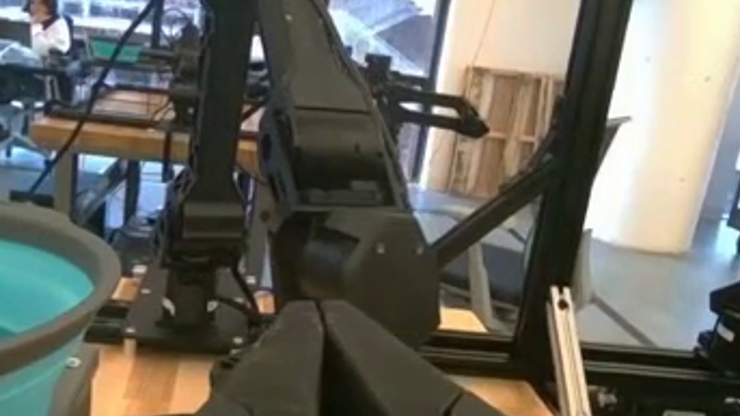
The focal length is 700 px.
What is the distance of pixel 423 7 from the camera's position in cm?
406.9

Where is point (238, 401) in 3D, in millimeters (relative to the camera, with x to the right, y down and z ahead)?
(-13, 20, 69)

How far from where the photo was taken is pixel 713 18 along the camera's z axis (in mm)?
3865

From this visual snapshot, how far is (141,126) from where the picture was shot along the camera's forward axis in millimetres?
1855

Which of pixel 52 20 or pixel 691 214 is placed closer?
pixel 52 20

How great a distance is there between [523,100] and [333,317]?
414.2 cm

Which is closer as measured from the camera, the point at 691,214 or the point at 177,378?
the point at 177,378

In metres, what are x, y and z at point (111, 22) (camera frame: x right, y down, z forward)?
(-1.446, -1.039, 3.729)

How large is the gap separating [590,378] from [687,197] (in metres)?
3.579

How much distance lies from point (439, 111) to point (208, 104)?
4.962 ft

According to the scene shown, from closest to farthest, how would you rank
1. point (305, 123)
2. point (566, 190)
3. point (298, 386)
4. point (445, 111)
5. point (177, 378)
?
1. point (298, 386)
2. point (305, 123)
3. point (177, 378)
4. point (566, 190)
5. point (445, 111)

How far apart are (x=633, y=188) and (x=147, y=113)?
9.567ft

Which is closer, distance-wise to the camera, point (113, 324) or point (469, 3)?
point (113, 324)

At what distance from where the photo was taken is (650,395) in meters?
0.777

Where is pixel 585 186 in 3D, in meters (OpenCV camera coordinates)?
(0.203, -0.021, 0.711)

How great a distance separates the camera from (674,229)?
13.369 ft

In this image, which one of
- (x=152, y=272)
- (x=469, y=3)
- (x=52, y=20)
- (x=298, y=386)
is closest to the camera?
(x=298, y=386)

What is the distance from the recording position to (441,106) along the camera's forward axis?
6.657ft

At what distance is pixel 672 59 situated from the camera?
3913 mm

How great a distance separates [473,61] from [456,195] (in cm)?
76.3

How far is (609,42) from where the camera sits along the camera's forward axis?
2.228 feet

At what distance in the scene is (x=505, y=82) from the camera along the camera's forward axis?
160.81 inches

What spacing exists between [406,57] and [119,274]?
3965 mm
